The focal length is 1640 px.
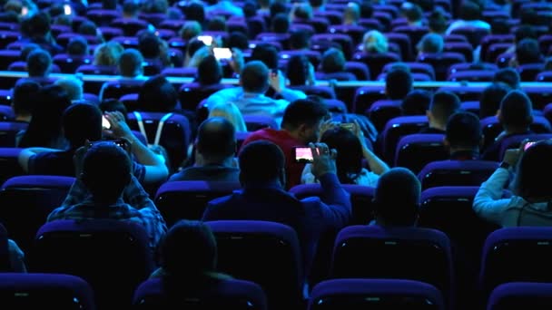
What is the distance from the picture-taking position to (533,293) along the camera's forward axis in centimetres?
541

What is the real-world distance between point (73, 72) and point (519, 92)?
682 centimetres

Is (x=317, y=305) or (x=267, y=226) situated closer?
(x=317, y=305)

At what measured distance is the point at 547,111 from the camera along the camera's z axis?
1189 centimetres

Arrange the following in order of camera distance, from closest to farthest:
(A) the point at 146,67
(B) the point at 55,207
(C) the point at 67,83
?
(B) the point at 55,207 → (C) the point at 67,83 → (A) the point at 146,67

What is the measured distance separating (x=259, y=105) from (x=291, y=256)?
5.46 meters

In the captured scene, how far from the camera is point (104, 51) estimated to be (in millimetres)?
15069

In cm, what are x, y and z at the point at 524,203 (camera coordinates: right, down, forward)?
(112, 22, 740)

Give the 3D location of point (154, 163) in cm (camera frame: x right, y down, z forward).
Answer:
(-69, 5, 927)

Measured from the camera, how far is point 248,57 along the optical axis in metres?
16.5

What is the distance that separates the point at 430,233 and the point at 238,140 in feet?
12.1

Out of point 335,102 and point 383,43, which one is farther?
point 383,43

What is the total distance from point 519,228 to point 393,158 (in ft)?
14.4

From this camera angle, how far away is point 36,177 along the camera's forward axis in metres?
7.98

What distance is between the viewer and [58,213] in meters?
7.28

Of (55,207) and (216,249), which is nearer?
(216,249)

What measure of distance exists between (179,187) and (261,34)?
457 inches

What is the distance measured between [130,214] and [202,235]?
1.29 meters

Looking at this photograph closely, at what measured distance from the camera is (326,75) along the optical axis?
14.8 metres

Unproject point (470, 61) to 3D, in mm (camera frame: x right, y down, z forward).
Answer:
(2158, -1041, 18119)

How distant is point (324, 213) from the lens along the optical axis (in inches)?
290

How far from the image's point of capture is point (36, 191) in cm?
788

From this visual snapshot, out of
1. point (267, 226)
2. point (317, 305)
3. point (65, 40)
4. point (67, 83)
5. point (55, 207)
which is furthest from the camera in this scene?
point (65, 40)
